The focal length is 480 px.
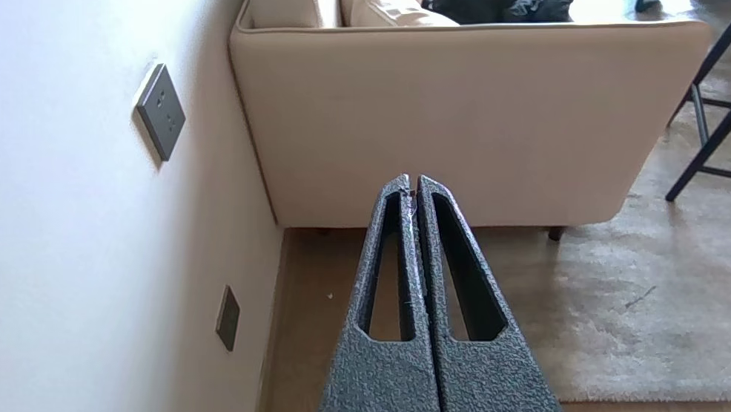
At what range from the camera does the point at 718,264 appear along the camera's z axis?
1.264m

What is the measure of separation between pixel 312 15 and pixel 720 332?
3.861 ft

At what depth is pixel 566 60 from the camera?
84.3 cm

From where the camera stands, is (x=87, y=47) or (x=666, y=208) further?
(x=666, y=208)

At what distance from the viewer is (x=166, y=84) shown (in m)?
0.584

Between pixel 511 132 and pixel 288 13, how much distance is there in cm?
47.7

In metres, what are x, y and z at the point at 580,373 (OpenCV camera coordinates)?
(0.491, 0.385, 1.089)

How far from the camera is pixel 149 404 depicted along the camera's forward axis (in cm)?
54.0

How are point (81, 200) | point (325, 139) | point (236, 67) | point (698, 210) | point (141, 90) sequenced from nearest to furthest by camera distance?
point (81, 200)
point (141, 90)
point (236, 67)
point (325, 139)
point (698, 210)

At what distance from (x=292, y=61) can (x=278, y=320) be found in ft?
2.018

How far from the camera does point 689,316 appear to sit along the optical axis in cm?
116.9

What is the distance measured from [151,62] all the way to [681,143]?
1.625m

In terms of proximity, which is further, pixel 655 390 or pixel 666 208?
pixel 666 208

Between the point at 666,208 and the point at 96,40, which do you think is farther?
the point at 666,208

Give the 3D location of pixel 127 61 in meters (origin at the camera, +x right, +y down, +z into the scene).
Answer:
(-0.249, -0.150, 0.512)

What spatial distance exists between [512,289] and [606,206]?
0.304 m

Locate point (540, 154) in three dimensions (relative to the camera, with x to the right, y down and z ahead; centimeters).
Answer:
(36.6, -10.8, 101.1)

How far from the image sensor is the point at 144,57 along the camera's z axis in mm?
549

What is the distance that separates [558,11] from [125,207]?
1.123 m

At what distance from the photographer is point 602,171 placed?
104.9cm

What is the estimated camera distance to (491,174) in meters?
1.058

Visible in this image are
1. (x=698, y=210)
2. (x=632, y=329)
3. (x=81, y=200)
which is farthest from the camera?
(x=698, y=210)

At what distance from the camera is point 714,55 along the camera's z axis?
1406 mm
